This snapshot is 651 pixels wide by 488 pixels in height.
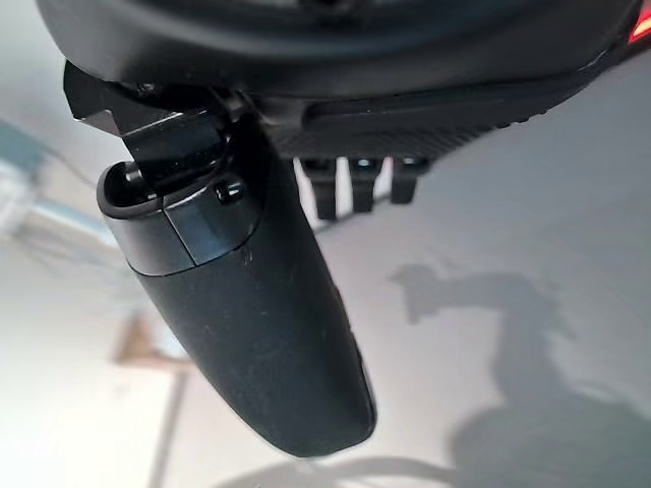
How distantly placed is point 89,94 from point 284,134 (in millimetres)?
32

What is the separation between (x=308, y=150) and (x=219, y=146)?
0.02 meters

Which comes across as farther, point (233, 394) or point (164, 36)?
point (233, 394)

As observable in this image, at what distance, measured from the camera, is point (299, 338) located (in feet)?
0.24

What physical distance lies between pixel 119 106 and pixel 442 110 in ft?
0.17

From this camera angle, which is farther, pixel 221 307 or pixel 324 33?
pixel 221 307

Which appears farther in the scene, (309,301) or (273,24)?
(309,301)

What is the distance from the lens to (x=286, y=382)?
7.9 cm

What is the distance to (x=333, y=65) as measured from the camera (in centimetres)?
3.9

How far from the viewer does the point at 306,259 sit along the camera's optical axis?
73 mm

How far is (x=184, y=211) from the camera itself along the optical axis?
0.06 metres

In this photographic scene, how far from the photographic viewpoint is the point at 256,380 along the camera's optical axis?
0.08 metres

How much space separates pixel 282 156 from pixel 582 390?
2.404ft

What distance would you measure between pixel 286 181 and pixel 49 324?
142.3 cm

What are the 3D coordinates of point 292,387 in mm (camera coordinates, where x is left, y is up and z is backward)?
(8, -35, -79)

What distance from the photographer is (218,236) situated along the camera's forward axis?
0.06 m

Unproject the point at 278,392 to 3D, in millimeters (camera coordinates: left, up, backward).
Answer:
(12, -37, -80)

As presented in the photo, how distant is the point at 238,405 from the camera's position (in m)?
0.08

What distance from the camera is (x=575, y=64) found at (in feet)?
0.14

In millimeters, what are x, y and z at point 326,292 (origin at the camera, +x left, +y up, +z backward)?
(0, -10, -77)

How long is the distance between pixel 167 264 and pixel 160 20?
3.9cm
